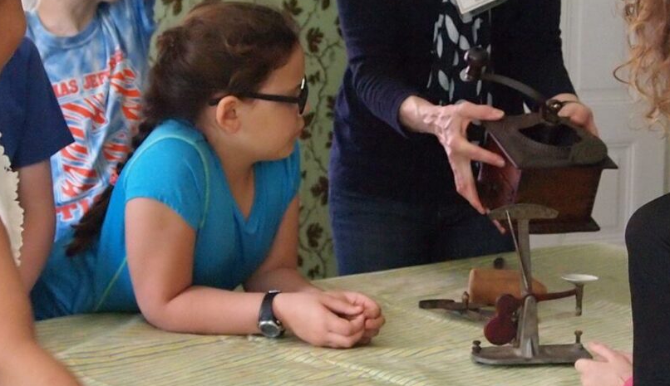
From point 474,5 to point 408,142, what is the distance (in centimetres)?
28

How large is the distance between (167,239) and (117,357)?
0.19 metres

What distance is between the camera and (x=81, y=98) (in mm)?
2564

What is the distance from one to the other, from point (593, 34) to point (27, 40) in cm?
283

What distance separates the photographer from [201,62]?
212cm

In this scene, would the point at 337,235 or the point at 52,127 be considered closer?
the point at 52,127

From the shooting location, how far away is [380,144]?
8.62 feet

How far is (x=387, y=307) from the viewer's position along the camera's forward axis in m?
2.20

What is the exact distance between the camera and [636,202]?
4.76 meters

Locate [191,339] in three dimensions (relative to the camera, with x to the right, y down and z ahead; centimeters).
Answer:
(-20, 20, 203)

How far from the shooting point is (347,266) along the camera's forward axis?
2.71m

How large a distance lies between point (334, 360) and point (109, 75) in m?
0.87

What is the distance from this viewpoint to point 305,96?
2.15m

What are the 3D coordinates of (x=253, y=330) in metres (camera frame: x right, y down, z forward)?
(-0.11, 0.19, 2.03)

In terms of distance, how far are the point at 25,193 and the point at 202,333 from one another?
0.32m

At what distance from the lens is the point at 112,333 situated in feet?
6.75

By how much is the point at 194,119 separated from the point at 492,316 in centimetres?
53

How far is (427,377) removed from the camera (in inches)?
73.3

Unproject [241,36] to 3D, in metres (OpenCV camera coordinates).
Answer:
(-0.14, -0.23, 2.12)

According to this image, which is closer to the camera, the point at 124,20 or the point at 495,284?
the point at 495,284
